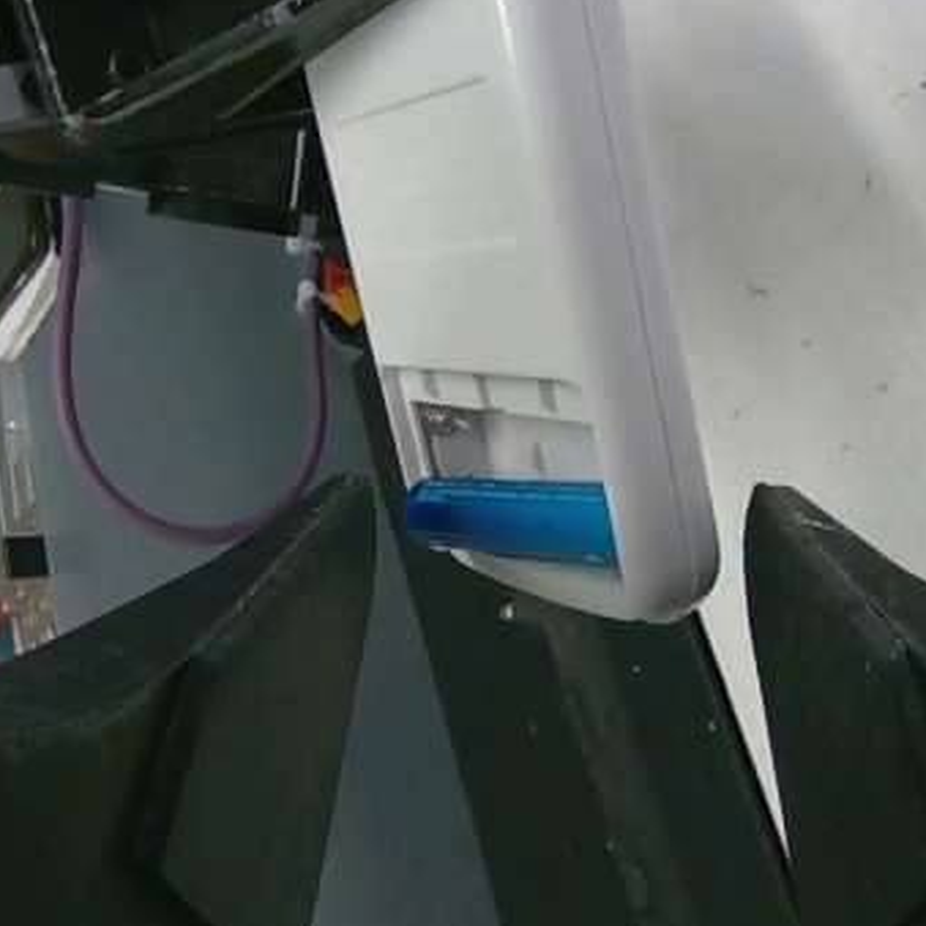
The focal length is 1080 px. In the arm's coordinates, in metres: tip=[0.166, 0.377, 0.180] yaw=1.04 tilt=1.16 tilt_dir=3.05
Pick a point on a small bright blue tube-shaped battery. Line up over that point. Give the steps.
Small bright blue tube-shaped battery: at (517, 520)
Where the gripper would land: (555, 508)
Gap right in the image ≈ 0.004 m
Gap up in the image ≈ -0.001 m
Image right, in the arm's axes = (cos(yaw), sin(yaw)) = (cos(1.04), sin(1.04)) = (0.506, 0.862)
Image up, in the arm's axes = (-sin(yaw), cos(yaw)) = (-0.862, 0.506)
Move = gap right × image right + gap up × image up = 0.004 × (0.506, 0.862) + (-0.001) × (-0.862, 0.506) = (0.003, 0.003) m
Goal = tip + move = (0.166, 0.377) + (0.003, 0.003) = (0.169, 0.380) m
Distance to move = √(0.003² + 0.003²) = 0.004 m
Lined up before the move (within 0.02 m)? 0.004 < 0.02, so yes
